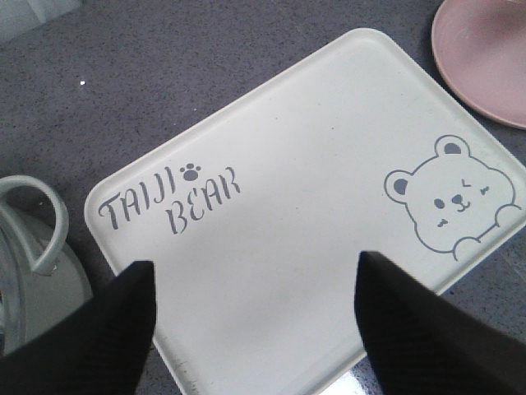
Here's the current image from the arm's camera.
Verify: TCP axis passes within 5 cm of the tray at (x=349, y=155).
nope
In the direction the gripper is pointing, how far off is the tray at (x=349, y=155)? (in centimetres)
around 29.2 cm
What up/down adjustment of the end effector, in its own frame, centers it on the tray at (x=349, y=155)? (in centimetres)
down: 5.8 cm
